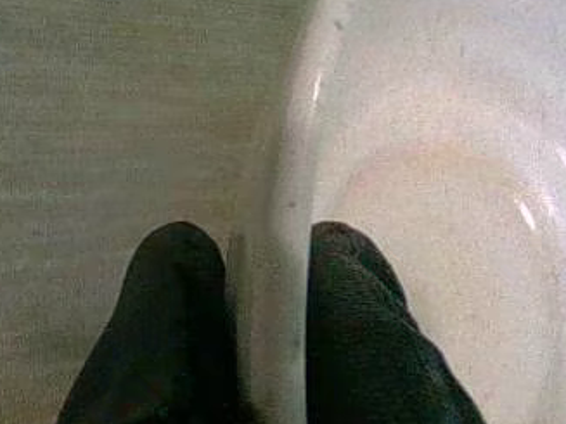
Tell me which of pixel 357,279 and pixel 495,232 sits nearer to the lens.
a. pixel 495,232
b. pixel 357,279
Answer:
b. pixel 357,279
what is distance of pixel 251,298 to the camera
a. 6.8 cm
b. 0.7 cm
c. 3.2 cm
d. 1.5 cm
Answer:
a. 6.8 cm
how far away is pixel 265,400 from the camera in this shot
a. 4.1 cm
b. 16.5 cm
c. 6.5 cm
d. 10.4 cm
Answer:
c. 6.5 cm
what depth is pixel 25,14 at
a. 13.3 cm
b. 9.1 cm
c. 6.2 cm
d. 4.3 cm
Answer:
a. 13.3 cm
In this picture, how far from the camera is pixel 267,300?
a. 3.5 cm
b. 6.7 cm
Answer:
b. 6.7 cm
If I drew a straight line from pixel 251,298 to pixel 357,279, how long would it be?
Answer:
1.1 cm.
